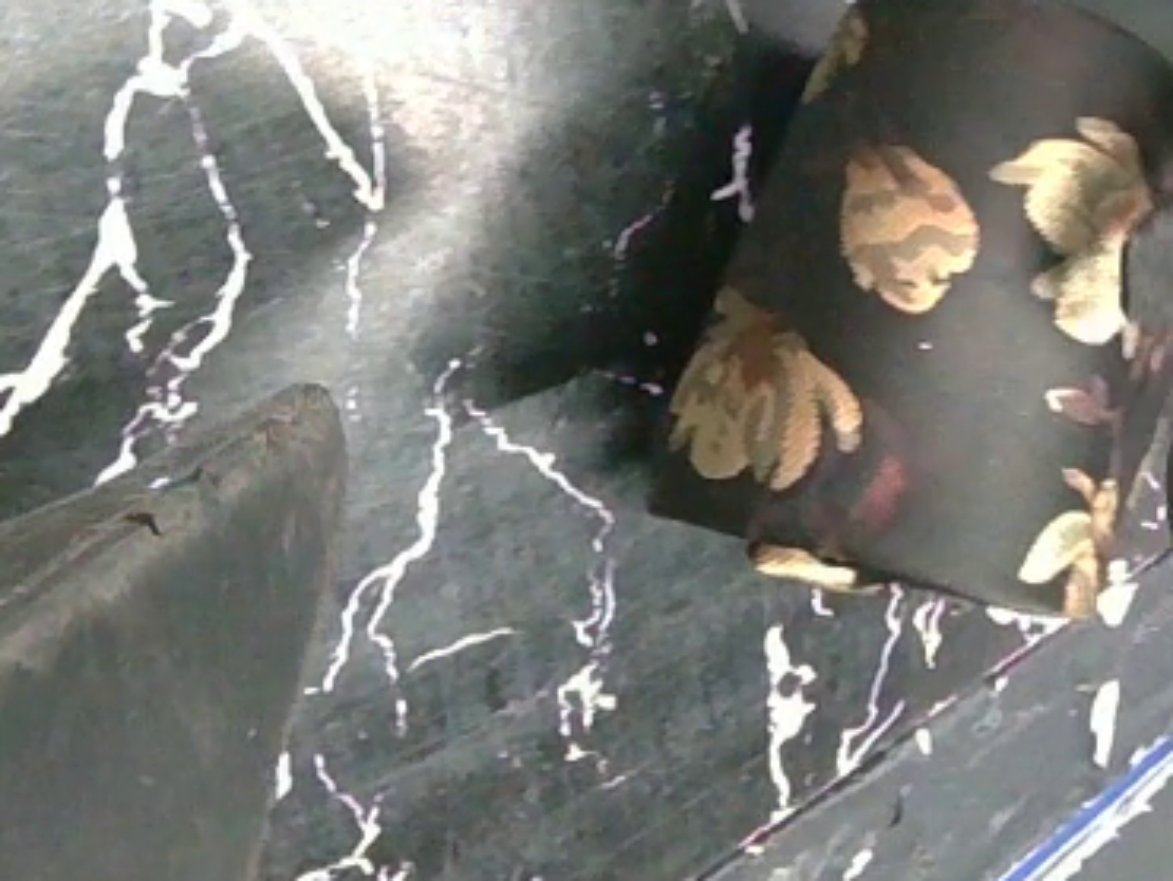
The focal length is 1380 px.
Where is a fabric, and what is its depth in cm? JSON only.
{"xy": [924, 388], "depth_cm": 17.4}
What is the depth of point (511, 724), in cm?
21.5
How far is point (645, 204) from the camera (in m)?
0.209
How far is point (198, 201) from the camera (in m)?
0.163
